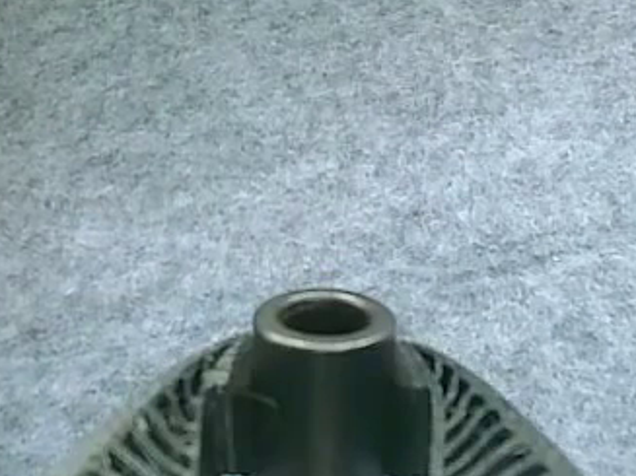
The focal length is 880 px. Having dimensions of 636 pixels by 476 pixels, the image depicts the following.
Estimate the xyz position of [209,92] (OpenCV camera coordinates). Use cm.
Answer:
(-3.3, -4.5, 27.2)

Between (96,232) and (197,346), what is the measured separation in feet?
0.160

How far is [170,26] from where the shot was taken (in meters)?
0.290

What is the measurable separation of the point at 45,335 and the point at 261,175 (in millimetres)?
70

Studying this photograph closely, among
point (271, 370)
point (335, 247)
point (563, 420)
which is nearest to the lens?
point (271, 370)

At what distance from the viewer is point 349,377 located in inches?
4.45

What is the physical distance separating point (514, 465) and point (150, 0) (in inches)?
9.39

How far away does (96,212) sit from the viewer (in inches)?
9.96

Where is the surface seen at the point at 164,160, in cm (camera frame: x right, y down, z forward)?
(-4.4, -2.3, 26.0)

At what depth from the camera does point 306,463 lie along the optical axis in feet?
0.380

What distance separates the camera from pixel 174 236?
24.5 centimetres

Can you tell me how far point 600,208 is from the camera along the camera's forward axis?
232 mm

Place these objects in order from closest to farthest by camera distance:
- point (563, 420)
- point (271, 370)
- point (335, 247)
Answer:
point (271, 370)
point (563, 420)
point (335, 247)

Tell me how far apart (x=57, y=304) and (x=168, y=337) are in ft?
0.106

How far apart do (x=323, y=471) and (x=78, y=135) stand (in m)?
0.180

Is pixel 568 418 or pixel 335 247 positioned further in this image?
pixel 335 247

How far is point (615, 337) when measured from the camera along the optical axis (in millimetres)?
212

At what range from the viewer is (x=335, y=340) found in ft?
0.371

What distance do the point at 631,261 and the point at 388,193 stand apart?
0.220ft

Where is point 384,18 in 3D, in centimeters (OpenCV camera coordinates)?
(2.1, -7.1, 28.0)

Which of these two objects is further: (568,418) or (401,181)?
(401,181)

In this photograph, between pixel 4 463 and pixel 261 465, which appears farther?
pixel 4 463

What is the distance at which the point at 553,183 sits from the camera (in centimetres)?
23.9
